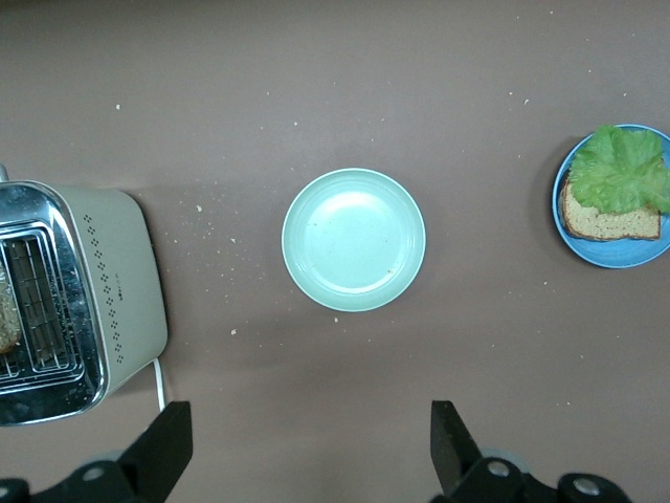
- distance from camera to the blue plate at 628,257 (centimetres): 57.6
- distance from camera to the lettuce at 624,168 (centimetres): 54.1
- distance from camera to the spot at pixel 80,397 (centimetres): 41.8
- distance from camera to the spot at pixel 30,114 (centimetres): 56.0
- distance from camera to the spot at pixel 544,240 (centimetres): 59.0
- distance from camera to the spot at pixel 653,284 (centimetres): 59.9
